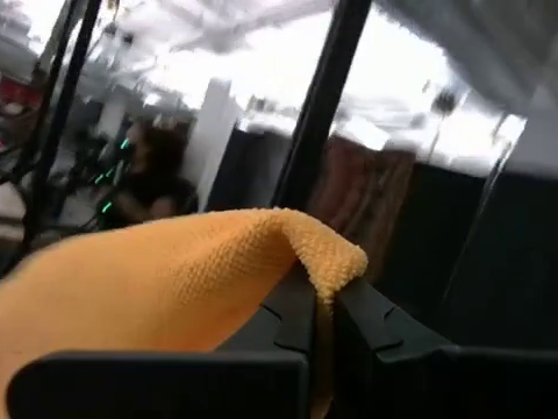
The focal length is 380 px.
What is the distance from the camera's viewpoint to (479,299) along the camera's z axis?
1990 millimetres

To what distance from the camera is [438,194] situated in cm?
235.3

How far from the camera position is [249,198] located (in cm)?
375.9

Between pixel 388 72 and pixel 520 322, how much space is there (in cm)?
235.8

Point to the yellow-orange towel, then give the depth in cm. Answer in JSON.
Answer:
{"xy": [310, 258], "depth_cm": 9.3}

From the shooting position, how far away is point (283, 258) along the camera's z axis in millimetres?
108

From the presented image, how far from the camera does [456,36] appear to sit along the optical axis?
2.844m

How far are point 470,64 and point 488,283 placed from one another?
194.4cm

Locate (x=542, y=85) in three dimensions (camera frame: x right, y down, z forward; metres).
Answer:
(2.136, -1.004, 2.999)

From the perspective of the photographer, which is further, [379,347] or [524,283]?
[524,283]

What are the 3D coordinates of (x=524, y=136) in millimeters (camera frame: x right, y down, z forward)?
(2019, -596, 3040)

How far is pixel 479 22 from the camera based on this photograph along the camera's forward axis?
2759 mm

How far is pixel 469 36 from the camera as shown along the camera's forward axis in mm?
2848

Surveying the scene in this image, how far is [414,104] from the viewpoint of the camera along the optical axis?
3.335 metres

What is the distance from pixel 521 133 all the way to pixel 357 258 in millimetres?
3618

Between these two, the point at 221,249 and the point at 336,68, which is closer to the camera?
the point at 221,249

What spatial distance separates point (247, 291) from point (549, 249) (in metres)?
2.172

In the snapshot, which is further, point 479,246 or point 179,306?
point 479,246
